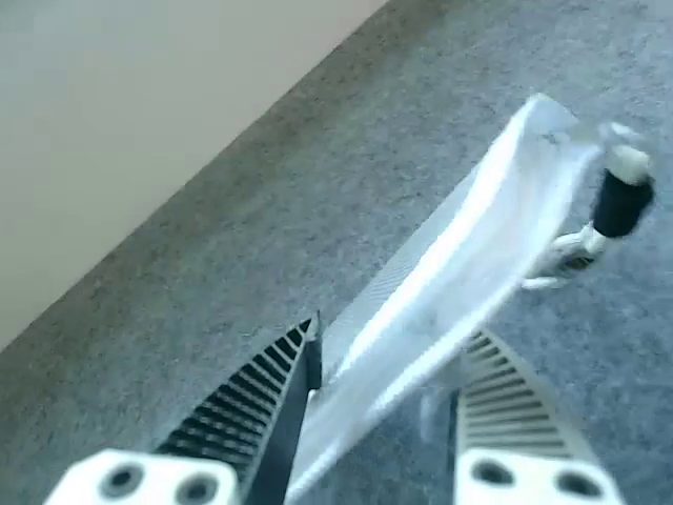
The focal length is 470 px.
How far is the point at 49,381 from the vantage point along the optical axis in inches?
16.57

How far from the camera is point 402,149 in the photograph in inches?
15.42

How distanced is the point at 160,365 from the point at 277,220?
150 millimetres

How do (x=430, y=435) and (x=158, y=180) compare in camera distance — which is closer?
(x=430, y=435)

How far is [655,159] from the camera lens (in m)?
0.285

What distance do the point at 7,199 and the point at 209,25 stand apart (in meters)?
0.245

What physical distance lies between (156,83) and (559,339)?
0.411m

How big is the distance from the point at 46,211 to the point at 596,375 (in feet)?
1.532

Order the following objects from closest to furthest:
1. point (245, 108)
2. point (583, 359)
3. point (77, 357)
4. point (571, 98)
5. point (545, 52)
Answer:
point (583, 359) < point (571, 98) < point (545, 52) < point (77, 357) < point (245, 108)

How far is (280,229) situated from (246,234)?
1.40 inches

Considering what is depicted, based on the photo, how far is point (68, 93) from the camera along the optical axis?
1.370 ft

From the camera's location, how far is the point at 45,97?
40.9 centimetres

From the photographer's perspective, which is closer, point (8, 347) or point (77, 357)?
point (77, 357)

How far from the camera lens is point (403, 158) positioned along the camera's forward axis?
0.385m

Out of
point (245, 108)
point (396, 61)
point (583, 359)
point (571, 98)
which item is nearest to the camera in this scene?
point (583, 359)

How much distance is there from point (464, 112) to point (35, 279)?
43.4 cm

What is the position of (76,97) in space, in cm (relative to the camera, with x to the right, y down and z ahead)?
(-23.0, -13.8, 42.2)

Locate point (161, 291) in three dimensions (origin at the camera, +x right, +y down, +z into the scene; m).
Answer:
(-0.156, 0.035, 0.424)

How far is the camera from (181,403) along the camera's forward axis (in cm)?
34.0

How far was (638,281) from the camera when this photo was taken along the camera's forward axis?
0.250 meters

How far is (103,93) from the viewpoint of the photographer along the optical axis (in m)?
0.434

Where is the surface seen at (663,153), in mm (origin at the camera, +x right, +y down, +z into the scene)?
(196, -60, 286)

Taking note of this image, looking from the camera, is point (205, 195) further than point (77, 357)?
Yes
